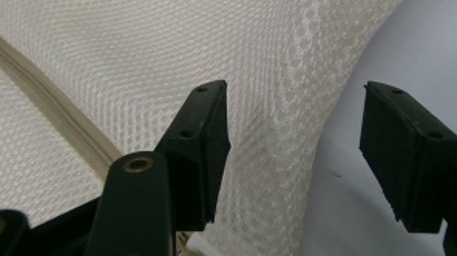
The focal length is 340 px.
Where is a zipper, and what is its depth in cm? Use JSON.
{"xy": [68, 119], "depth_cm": 17.0}
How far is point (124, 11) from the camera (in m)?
0.19
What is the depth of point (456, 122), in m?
0.12
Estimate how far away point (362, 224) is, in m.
0.12
